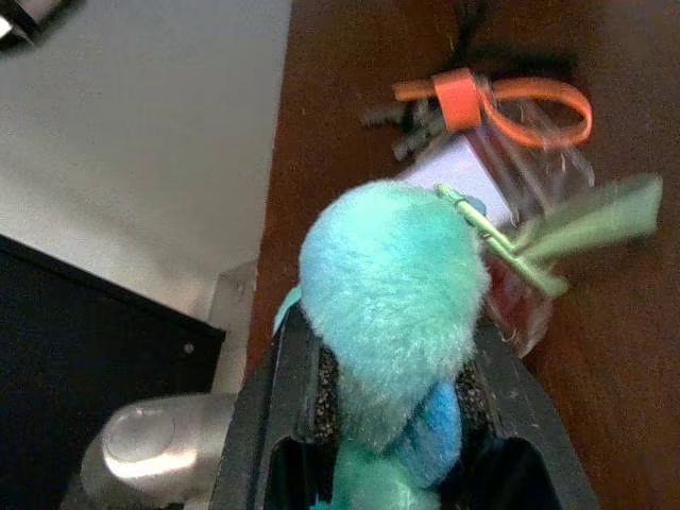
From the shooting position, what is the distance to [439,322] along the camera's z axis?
0.074 meters

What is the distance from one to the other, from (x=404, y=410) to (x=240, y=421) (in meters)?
0.027

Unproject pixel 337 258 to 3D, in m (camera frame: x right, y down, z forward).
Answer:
(-0.001, 0.002, 0.079)

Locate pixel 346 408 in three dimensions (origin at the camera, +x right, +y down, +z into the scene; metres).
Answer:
(0.001, 0.028, 0.075)

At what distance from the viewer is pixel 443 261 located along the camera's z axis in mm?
79

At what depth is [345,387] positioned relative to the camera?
0.241 feet

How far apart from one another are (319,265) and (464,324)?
0.094 feet

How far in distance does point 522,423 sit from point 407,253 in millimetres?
33

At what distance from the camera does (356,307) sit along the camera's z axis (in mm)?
74

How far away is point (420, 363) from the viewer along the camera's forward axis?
0.071m

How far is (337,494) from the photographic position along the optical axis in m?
0.078

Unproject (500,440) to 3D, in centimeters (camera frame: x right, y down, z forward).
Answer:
(2.5, 3.0, 6.7)

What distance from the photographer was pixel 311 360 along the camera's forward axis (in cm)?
7.4

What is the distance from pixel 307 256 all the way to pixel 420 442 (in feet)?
0.130

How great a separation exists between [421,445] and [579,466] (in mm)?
24

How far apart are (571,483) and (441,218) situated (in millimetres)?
47

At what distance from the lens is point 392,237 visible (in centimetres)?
7.9

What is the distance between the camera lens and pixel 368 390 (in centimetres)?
7.2
